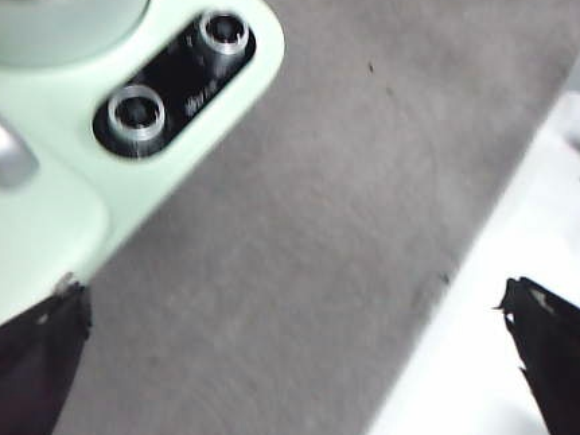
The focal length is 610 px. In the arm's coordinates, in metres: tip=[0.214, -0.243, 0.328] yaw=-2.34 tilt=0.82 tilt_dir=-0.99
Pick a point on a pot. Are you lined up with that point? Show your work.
Pot: at (3, 4)
Going straight down, the gripper lands at: (196, 396)
Gap right in the image ≈ -0.118 m
Gap up in the image ≈ 0.172 m
Image right, in the arm's axes = (cos(yaw), sin(yaw)) = (cos(-2.34), sin(-2.34)) = (-0.696, -0.718)
Image up, in the arm's axes = (-sin(yaw), cos(yaw)) = (0.718, -0.696)
Move = gap right * image right + gap up * image up = -0.118 * (-0.696, -0.718) + 0.172 * (0.718, -0.696) = (0.206, -0.035) m
Goal = tip + move = (0.214, -0.243) + (0.206, -0.035) = (0.420, -0.278) m
Length of the move = sqrt(0.206^2 + (-0.035)^2) = 0.209 m
Lined up (within 0.02 m)? 0.209 >= 0.02, so no
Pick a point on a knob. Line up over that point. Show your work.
Knob: at (222, 38)
Going straight down, the gripper lands at: (196, 396)
Gap right in the image ≈ -0.004 m
Gap up in the image ≈ 0.214 m
Image right, in the arm's axes = (cos(yaw), sin(yaw)) = (cos(-2.34), sin(-2.34)) = (-0.696, -0.718)
Image up, in the arm's axes = (-sin(yaw), cos(yaw)) = (0.718, -0.696)
Move = gap right * image right + gap up * image up = -0.004 * (-0.696, -0.718) + 0.214 * (0.718, -0.696) = (0.156, -0.146) m
Goal = tip + move = (0.214, -0.243) + (0.156, -0.146) = (0.370, -0.389) m
Length of the move = sqrt(0.156^2 + (-0.146)^2) = 0.214 m
Lined up before the move (within 0.02 m)? 0.214 >= 0.02, so no
